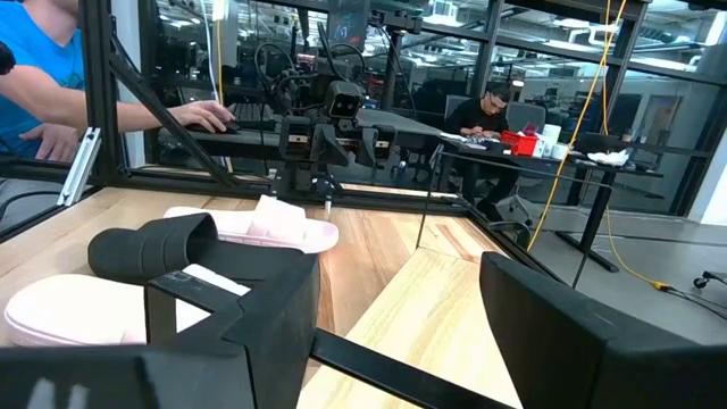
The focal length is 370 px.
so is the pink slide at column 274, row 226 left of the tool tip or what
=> yes
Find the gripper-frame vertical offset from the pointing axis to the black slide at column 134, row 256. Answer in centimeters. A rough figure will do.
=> 13 down
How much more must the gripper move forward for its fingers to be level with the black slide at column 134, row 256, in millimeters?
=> 254
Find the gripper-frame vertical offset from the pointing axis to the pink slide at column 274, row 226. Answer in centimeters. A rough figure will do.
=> 15 down
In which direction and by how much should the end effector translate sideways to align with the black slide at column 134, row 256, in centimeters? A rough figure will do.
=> 27 to the left
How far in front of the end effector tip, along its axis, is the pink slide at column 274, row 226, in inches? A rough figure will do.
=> 15
